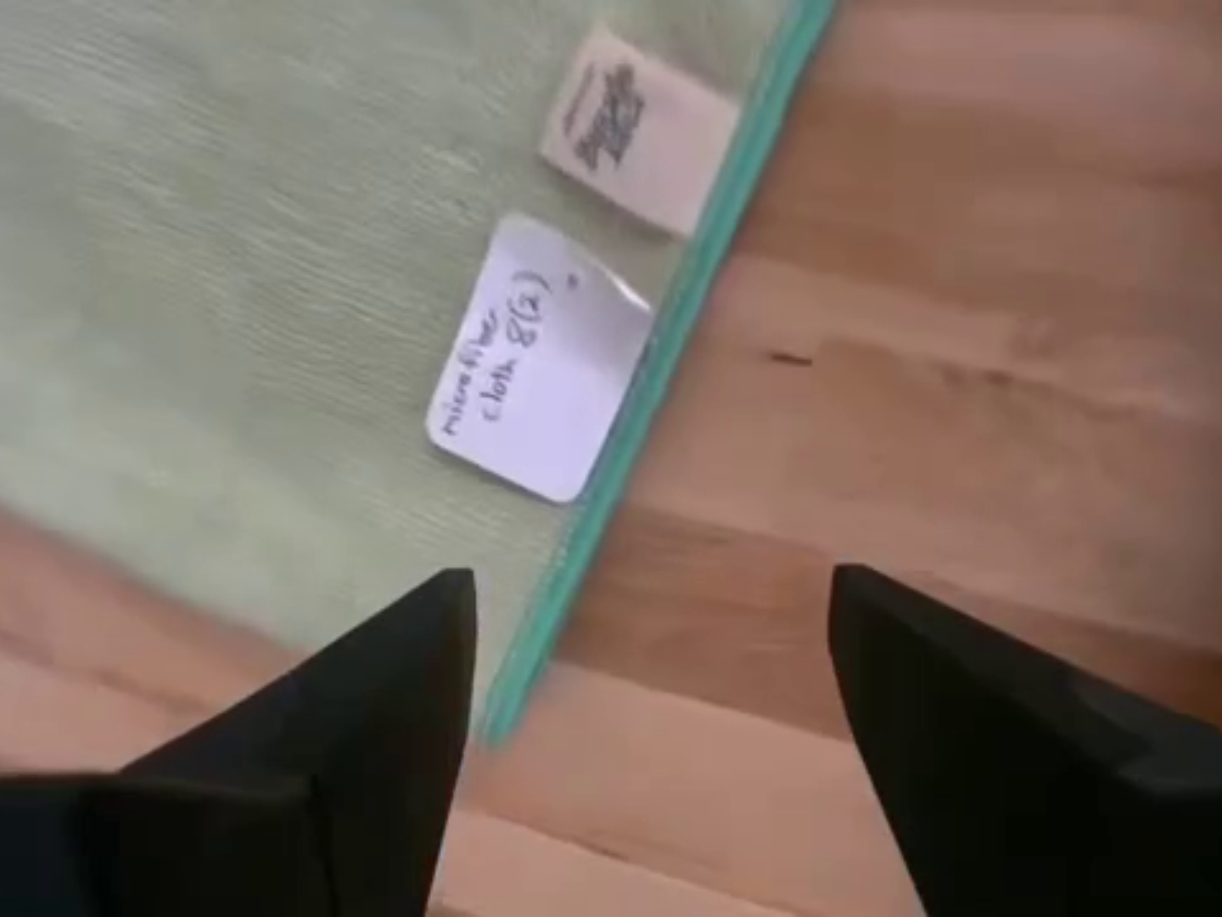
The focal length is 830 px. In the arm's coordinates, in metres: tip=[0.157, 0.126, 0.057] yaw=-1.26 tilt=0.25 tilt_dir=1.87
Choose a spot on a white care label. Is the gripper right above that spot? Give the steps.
White care label: at (558, 322)
Where the gripper would land: (718, 435)
Gap right in the image ~ -0.033 m
Gap up in the image ~ 0.023 m
Image right, in the arm's axes = (cos(yaw), sin(yaw)) = (cos(-1.26), sin(-1.26)) = (0.306, -0.952)
Image up, in the arm's axes = (-sin(yaw), cos(yaw)) = (0.952, 0.306)
Move = gap right * image right + gap up * image up = -0.033 * (0.306, -0.952) + 0.023 * (0.952, 0.306) = (0.012, 0.038) m
Target = tip + move = (0.157, 0.126) + (0.012, 0.038) = (0.169, 0.164) m
Distance to move = sqrt(0.012**2 + 0.038**2) = 0.040 m
Lined up (within 0.02 m)? 0.040 >= 0.02, so no
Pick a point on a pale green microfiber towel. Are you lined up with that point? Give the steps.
Pale green microfiber towel: at (128, 212)
Where the gripper would land: (718, 435)
Gap right in the image ~ -0.132 m
Gap up in the image ~ 0.044 m
Image right, in the arm's axes = (cos(yaw), sin(yaw)) = (cos(-1.26), sin(-1.26)) = (0.306, -0.952)
Image up, in the arm's axes = (-sin(yaw), cos(yaw)) = (0.952, 0.306)
Move = gap right * image right + gap up * image up = -0.132 * (0.306, -0.952) + 0.044 * (0.952, 0.306) = (0.001, 0.139) m
Target = tip + move = (0.157, 0.126) + (0.001, 0.139) = (0.158, 0.265) m
Distance to move = sqrt(0.001**2 + 0.139**2) = 0.139 m
Lined up (within 0.02 m)? 0.139 >= 0.02, so no
